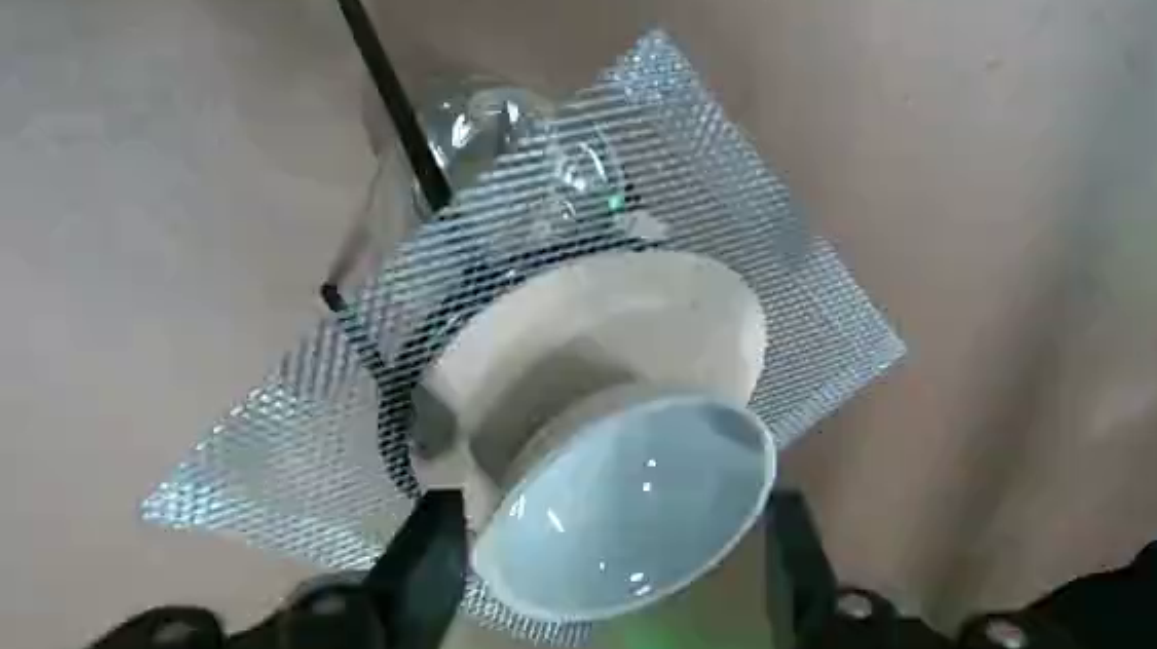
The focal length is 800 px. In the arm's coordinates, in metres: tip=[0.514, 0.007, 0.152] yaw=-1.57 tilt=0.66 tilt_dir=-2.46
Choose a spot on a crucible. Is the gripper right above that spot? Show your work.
Crucible: at (617, 469)
Spot straight below the gripper: (619, 522)
Error right in the image ≈ 0.000 m
Error up in the image ≈ 0.015 m
Image right, in the arm's axes = (cos(yaw), sin(yaw)) = (cos(-1.57), sin(-1.57)) = (0.001, -1.000)
Image up, in the arm's axes = (-sin(yaw), cos(yaw)) = (1.000, 0.001)
Move = error right × image right + error up × image up = 0.000 × (0.001, -1.000) + 0.015 × (1.000, 0.001) = (0.015, 0.000) m
Target = tip + move = (0.514, 0.007) + (0.015, 0.000) = (0.529, 0.007) m
Distance to move = √(0.015² + 0.000²) = 0.015 m
Lined up (within 0.02 m)? 0.015 < 0.02, so yes
